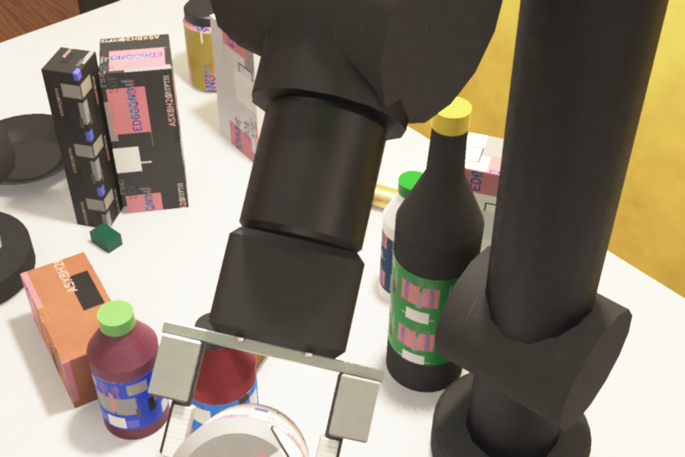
> To grasp the box at (83, 135), what opening width is needed? Answer in m. Leave out the unit.
0.055
> Guess how far the box at (83, 135) is from the lens. Answer in m. Leave out the unit.
0.965
> Quick check: how far is the box at (83, 135) from the bottle at (432, 254)? Answer in m. Leave out the unit.
0.418
